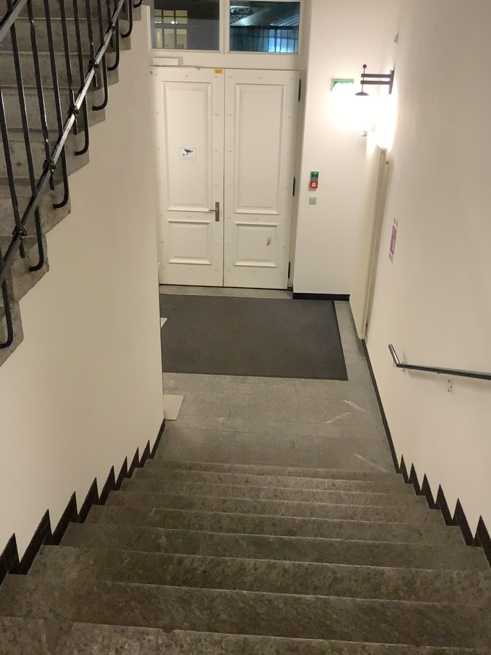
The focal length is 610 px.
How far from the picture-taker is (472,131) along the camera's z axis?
3198 mm

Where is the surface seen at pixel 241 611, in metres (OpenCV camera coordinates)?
(-0.01, 0.97, 2.11)

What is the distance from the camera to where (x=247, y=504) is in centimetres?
349

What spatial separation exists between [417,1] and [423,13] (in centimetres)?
25

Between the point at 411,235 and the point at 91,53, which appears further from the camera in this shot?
the point at 411,235

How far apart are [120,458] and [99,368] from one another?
832mm

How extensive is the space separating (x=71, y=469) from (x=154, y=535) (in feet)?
1.67

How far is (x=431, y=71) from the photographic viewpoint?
4.03m

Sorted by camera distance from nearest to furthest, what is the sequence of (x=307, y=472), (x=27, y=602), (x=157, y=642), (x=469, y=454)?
(x=157, y=642) → (x=27, y=602) → (x=469, y=454) → (x=307, y=472)

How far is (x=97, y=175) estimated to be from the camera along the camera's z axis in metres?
3.02

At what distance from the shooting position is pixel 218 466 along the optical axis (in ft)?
14.2

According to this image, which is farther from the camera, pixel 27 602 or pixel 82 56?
pixel 82 56

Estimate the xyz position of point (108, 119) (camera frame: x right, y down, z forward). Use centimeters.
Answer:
(-73, -110, 324)

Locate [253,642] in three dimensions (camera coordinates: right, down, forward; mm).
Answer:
(23, 954, 1880)

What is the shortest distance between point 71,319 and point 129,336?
1116 millimetres

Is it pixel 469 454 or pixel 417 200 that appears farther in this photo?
pixel 417 200

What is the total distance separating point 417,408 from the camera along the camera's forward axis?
13.2 ft

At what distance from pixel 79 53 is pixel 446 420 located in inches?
102

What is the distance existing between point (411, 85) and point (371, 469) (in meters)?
2.92

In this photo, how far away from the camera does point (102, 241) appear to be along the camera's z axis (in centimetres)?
322

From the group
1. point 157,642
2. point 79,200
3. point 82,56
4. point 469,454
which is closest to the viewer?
point 157,642

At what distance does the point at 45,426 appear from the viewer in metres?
2.52

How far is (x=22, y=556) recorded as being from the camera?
2.38m
